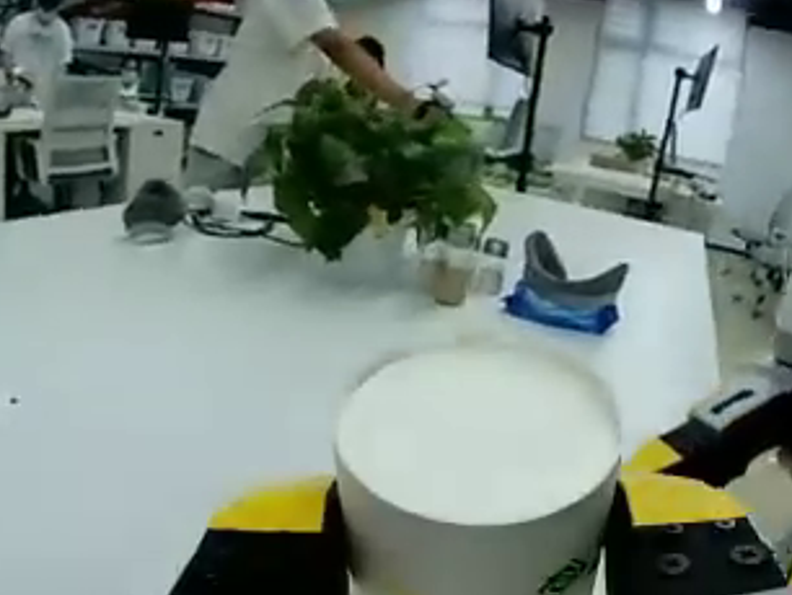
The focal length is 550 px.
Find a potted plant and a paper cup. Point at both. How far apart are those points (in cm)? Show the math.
Potted plant: pixel (361, 169), depth ≈ 74.2 cm
Paper cup: pixel (474, 448), depth ≈ 8.6 cm
Gap in the image plane ≈ 18.5 cm
Depth gap = 74.2 − 8.6 = 65.6 cm
Total distance = √(gap in the image plane² + depth gap²) = √(18.5² + 65.6²) = 68.2 cm
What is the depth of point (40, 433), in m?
0.339
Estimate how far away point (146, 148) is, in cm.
277.7
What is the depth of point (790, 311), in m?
0.222
